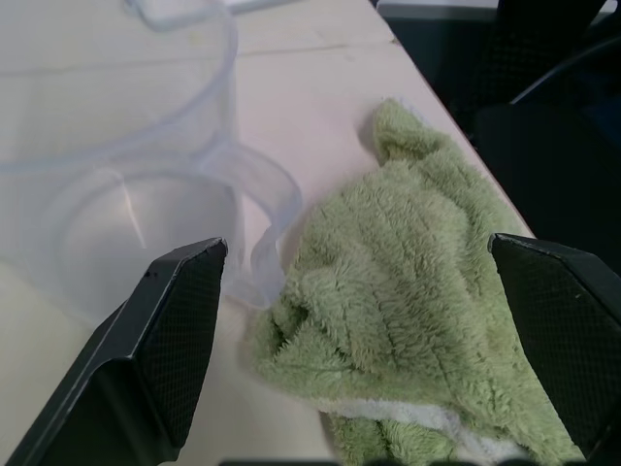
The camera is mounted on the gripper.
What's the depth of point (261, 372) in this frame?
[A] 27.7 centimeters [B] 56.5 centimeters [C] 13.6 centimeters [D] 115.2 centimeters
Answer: [C] 13.6 centimeters
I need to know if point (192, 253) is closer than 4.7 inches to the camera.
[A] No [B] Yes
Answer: [B] Yes
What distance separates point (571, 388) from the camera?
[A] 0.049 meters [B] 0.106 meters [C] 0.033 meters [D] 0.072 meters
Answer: [D] 0.072 meters
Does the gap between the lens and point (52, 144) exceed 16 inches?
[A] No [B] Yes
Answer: [A] No
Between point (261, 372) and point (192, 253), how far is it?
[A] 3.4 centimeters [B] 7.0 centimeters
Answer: [B] 7.0 centimeters
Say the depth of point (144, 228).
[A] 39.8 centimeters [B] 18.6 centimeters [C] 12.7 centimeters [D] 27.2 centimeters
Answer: [B] 18.6 centimeters
